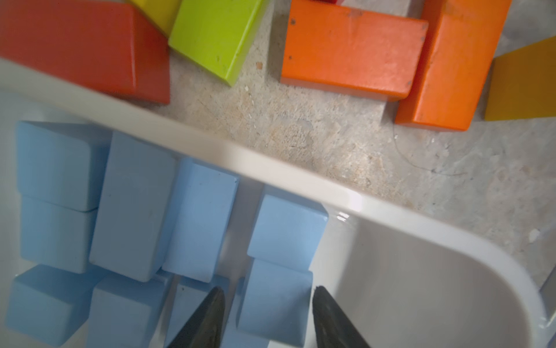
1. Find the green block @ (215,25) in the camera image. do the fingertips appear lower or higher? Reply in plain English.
In the camera image, the fingertips appear lower than the green block @ (215,25).
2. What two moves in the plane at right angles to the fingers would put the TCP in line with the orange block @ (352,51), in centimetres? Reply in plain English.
The end effector points straight at the orange block @ (352,51) after shifting 3.7 centimeters to the right and 9.8 centimeters up.
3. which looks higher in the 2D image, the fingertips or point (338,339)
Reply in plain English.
The fingertips are higher in the 2D image.
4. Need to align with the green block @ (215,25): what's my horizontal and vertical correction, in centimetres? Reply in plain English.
Centering the claw on the green block @ (215,25) means moving it 2.4 centimeters to the left and 10.7 centimeters up.
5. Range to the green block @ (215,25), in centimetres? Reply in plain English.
The green block @ (215,25) appears at a camera distance of 8.5 centimeters.
